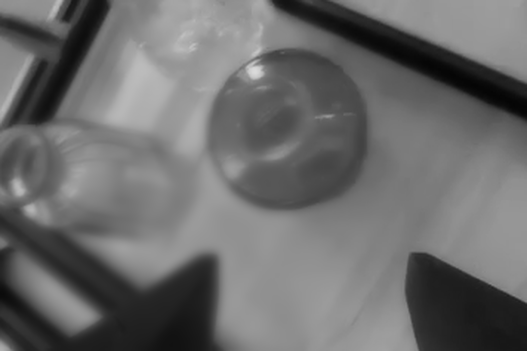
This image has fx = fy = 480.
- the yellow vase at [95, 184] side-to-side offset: Left 9 cm.
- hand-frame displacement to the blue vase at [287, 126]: Left 1 cm; up 2 cm; forward 9 cm.
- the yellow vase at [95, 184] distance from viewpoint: 22 cm.
